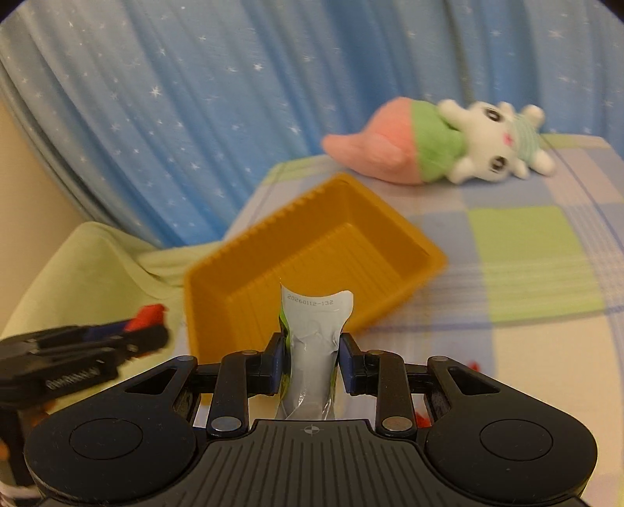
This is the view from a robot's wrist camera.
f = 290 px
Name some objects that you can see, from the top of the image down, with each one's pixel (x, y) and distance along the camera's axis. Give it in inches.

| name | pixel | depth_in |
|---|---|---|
| plush toy | [406, 140] | 14.0 |
| orange plastic tray | [339, 235] | 16.1 |
| light green cloth | [101, 273] | 37.5 |
| red object | [148, 316] | 7.8 |

